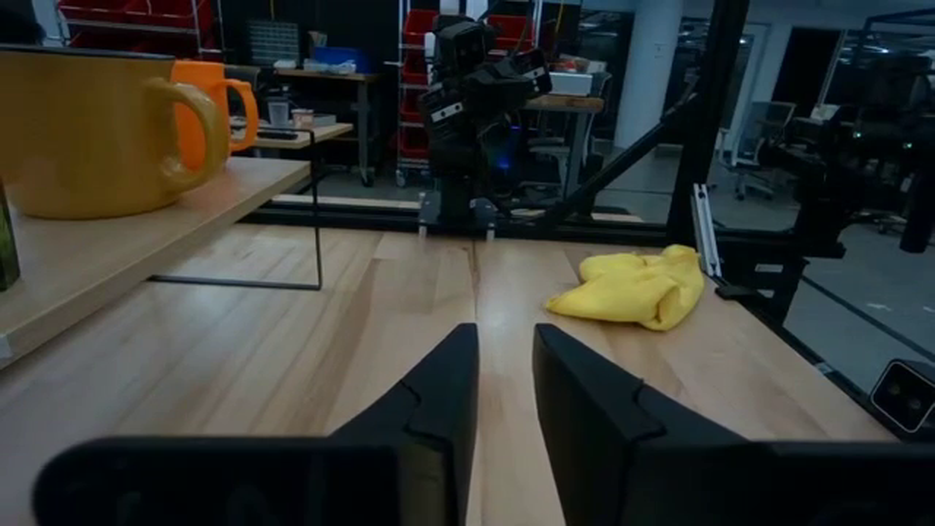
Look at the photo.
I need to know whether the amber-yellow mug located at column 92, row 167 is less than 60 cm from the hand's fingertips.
Yes
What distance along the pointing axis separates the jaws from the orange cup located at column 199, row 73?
35.0 cm
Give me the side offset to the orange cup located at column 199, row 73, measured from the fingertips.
Left by 25.1 cm
